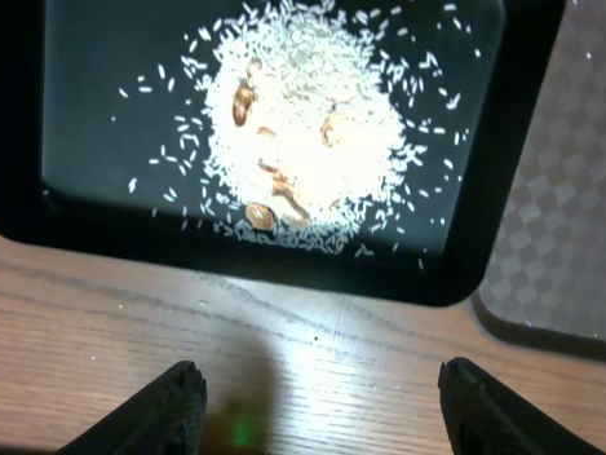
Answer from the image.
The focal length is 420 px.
Question: how far sideways is the black tray near (60, 155) from the tool tip
Answer: Left: 0.148 m.

Question: Depth estimate for the black tray near (60, 155), please.
Answer: 0.241 m.

